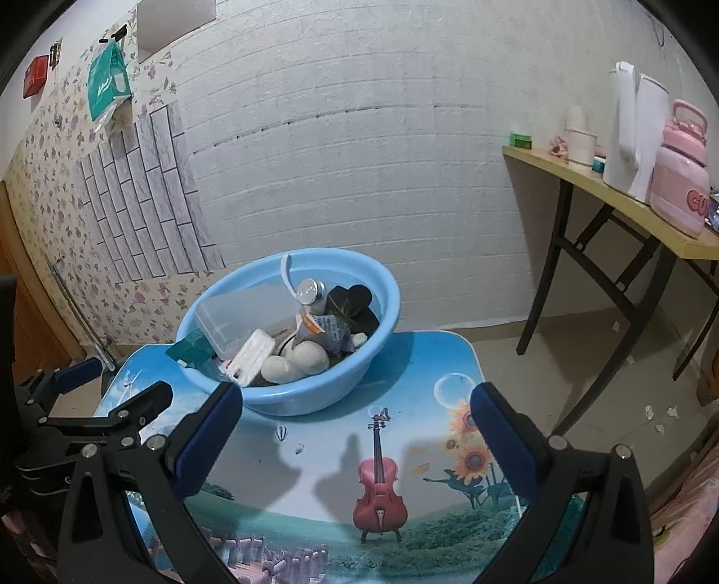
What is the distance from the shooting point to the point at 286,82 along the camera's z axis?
51.2 cm

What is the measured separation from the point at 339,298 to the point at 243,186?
0.61 m

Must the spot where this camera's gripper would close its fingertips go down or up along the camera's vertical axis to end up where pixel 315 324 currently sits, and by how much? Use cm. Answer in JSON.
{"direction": "up", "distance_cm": 2.1}

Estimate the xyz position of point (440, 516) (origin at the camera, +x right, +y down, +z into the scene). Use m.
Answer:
(0.070, 0.180, 0.172)

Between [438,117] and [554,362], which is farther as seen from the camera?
[554,362]

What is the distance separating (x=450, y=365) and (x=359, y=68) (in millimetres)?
679

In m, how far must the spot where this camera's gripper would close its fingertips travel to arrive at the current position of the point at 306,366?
0.07

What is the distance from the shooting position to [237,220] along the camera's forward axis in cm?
75.1

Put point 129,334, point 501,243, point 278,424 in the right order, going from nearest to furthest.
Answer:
point 278,424, point 501,243, point 129,334

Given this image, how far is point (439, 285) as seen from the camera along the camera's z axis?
0.89 metres

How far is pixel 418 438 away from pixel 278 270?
0.943ft

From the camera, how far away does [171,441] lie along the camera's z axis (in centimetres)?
6.3

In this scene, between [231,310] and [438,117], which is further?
[438,117]

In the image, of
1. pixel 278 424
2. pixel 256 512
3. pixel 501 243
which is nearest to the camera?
pixel 256 512

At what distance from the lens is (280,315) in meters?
0.28

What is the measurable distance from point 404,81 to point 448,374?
2.178 ft

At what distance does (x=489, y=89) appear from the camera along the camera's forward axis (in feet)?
1.62

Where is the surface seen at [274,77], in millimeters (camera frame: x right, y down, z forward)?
(-207, -571, 499)

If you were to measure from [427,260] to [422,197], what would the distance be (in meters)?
0.20

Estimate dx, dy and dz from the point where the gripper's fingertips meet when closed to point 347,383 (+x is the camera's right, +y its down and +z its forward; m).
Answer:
(-0.010, 0.040, 0.124)

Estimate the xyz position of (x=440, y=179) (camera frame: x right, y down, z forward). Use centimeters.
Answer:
(22.8, -33.4, 67.2)

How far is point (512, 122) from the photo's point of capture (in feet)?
1.78

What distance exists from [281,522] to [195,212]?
85.2 cm

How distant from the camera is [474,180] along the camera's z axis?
26.10 inches

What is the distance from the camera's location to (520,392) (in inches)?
32.15

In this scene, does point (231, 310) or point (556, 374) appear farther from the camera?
point (556, 374)

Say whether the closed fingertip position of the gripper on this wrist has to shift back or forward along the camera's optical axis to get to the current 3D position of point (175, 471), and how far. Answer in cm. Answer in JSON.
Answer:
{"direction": "back", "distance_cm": 7.4}
